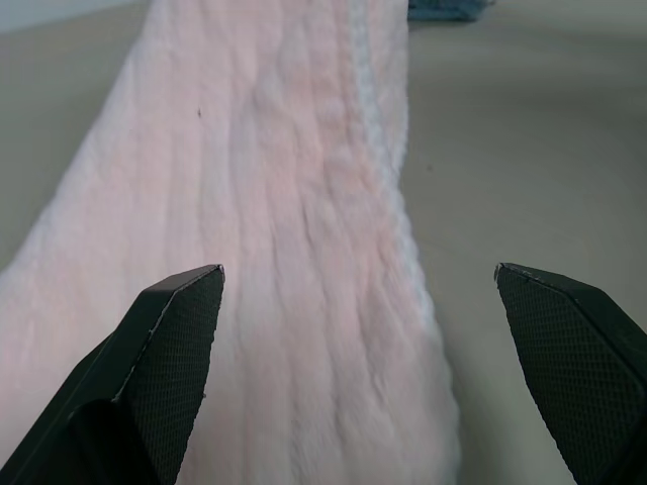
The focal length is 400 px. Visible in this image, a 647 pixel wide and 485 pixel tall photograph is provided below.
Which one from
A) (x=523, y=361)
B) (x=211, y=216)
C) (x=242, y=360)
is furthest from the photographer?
(x=211, y=216)

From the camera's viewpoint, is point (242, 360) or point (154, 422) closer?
point (154, 422)

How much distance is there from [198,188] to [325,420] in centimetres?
11.2

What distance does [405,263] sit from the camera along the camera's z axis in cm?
14.1

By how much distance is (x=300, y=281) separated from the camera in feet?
0.45

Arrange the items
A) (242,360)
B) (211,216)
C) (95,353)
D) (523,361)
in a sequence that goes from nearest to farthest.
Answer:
(95,353) < (523,361) < (242,360) < (211,216)

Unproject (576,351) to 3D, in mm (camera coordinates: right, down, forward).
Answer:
(45, 19, 70)

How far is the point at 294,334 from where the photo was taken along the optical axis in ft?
0.41

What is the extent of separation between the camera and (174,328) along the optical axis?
0.07m

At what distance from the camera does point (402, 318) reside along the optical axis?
0.12 metres

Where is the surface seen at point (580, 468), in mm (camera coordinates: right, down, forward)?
(45, 39, 68)

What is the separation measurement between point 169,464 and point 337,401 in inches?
1.97

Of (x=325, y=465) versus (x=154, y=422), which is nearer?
(x=154, y=422)

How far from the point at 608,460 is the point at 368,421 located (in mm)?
54

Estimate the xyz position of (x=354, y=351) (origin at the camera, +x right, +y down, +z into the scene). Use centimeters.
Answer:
(0.9, 3.2, 11.8)

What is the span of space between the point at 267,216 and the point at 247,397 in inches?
2.85

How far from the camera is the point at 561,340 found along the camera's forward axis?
75 millimetres

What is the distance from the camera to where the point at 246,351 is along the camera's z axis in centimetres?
12.2

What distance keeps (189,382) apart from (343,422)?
4.4 cm

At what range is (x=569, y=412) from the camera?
0.236 ft

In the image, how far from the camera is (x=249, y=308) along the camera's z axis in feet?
0.44

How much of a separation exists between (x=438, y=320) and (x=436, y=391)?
0.02 metres

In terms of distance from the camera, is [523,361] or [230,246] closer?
[523,361]
